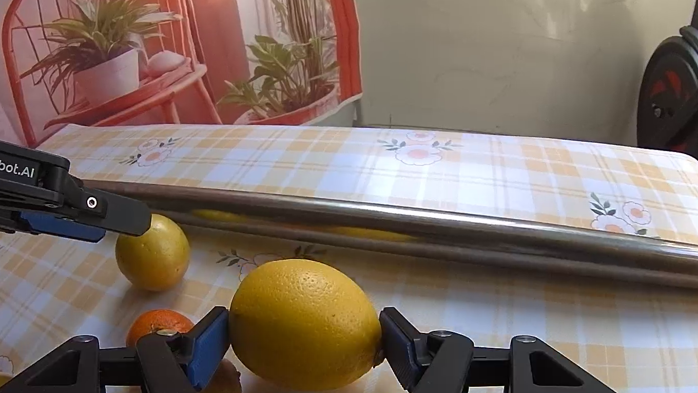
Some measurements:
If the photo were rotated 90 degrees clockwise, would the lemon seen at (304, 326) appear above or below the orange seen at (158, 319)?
below

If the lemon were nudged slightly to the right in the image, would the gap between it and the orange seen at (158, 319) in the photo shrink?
no

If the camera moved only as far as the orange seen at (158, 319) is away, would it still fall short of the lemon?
no

